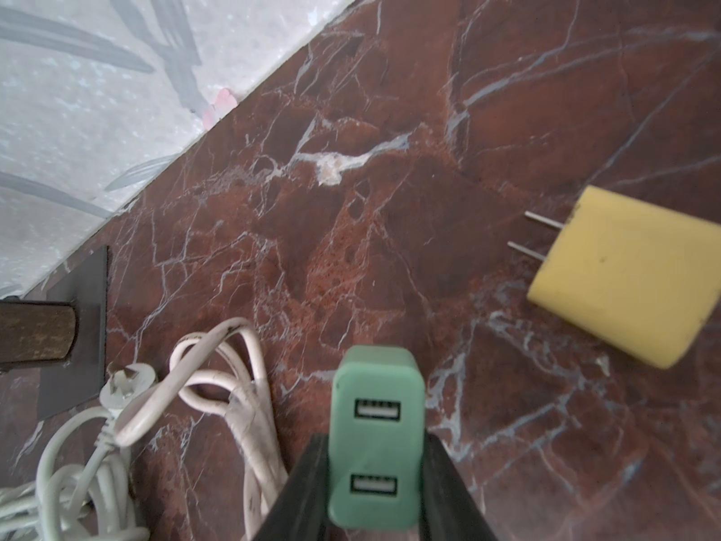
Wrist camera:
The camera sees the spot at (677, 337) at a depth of 8.2 cm.
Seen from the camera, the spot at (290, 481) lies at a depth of 7.4 cm.
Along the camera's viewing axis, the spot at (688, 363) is 9.9 cm out.
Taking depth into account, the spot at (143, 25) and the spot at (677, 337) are 34.3 cm apart.
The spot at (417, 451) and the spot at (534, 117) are 14.0 cm apart.
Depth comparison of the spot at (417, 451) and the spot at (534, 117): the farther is the spot at (534, 117).
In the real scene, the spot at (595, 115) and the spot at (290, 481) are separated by 16.6 cm, point to point.
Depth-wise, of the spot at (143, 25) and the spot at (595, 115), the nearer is the spot at (595, 115).
